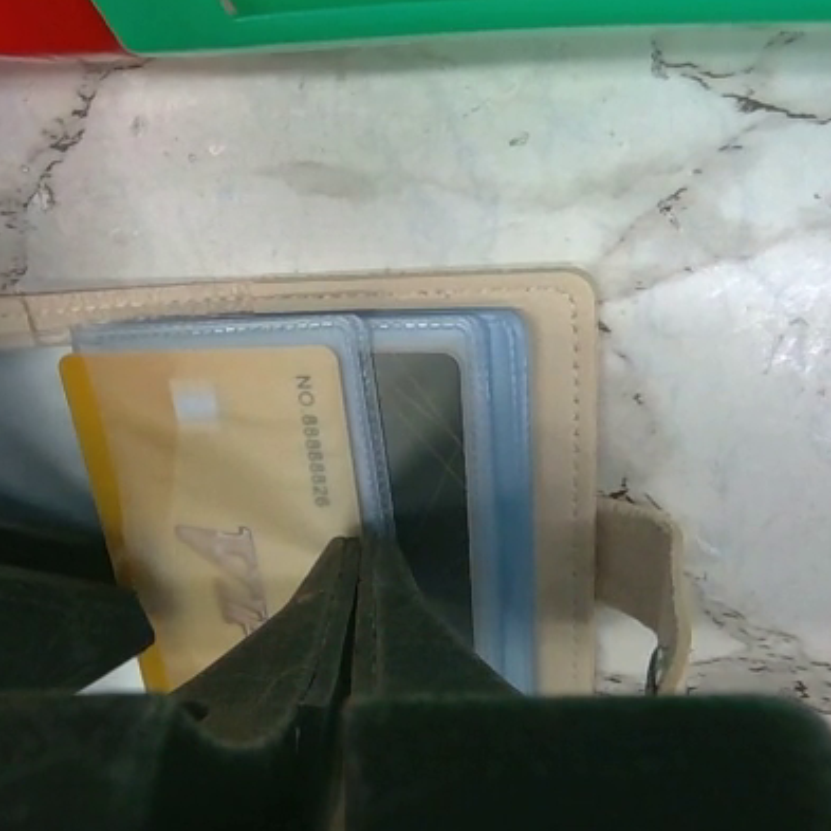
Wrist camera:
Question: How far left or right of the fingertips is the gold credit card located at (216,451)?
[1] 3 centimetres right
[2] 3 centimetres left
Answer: 2

